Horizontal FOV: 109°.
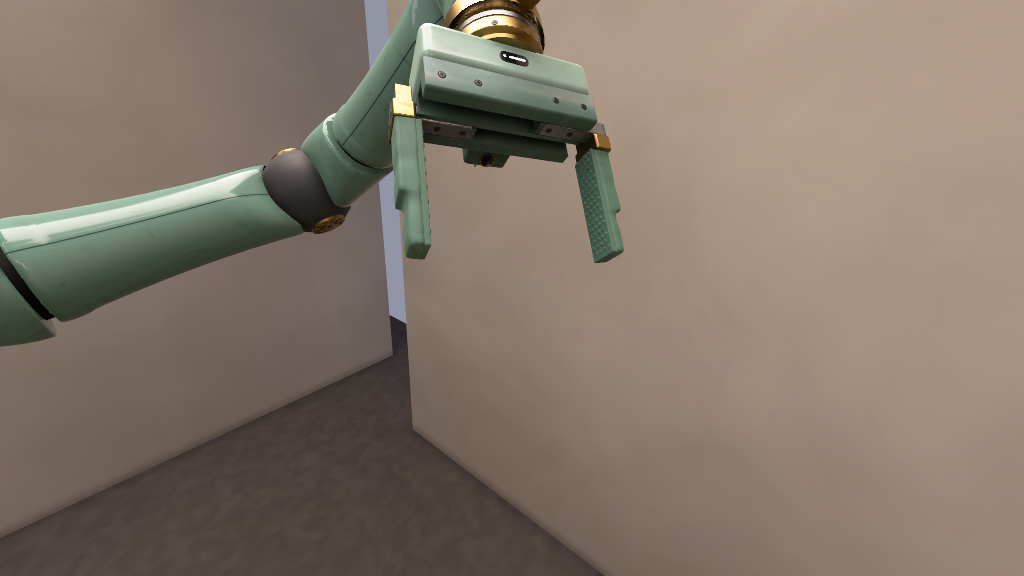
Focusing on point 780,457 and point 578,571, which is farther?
point 578,571

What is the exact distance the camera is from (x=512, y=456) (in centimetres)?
105.1

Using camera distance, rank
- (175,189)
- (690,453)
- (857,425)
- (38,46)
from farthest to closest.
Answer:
1. (38,46)
2. (690,453)
3. (857,425)
4. (175,189)

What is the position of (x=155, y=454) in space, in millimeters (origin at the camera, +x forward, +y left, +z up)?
(1169, 1134, -530)

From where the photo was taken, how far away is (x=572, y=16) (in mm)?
628

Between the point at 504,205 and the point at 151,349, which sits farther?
the point at 151,349

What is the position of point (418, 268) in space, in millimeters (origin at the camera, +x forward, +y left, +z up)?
(1091, 278, 58)

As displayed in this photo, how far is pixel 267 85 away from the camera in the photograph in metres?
1.138

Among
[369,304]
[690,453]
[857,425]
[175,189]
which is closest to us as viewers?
[175,189]

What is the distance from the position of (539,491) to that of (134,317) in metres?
1.244

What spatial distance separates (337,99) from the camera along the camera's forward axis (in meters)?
1.308

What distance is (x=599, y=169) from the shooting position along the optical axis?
0.797ft

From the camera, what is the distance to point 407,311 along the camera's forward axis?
1190 mm

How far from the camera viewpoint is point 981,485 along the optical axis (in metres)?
0.470

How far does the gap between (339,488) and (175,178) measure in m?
1.020

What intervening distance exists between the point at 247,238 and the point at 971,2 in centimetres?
77.9

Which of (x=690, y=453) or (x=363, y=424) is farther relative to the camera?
(x=363, y=424)

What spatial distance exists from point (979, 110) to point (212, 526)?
1.687 metres

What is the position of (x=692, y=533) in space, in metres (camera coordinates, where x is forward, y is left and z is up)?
(0.752, -0.369, -0.502)

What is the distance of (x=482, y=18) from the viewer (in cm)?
22.0

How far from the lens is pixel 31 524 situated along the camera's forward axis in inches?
38.95

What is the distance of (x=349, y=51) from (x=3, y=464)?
1.507 metres

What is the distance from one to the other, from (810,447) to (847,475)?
56 mm
